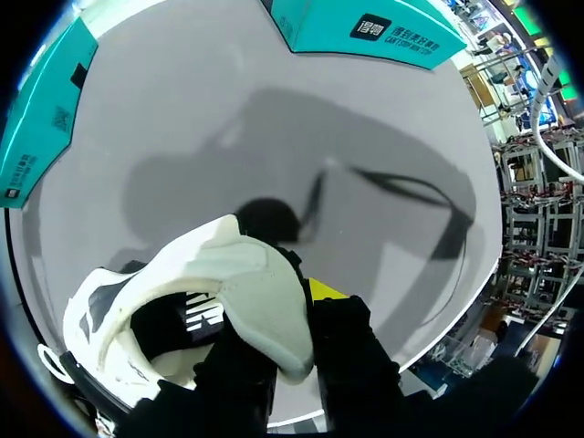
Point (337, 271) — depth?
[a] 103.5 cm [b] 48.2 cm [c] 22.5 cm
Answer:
c
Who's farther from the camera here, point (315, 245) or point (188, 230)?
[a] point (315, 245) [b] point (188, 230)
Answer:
a
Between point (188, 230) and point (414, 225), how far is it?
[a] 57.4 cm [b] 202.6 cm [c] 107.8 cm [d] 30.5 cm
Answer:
d
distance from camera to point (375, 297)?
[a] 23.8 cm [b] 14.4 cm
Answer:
a
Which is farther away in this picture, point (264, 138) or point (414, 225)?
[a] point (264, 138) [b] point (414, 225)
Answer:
b
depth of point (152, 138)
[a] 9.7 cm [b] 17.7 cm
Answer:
b
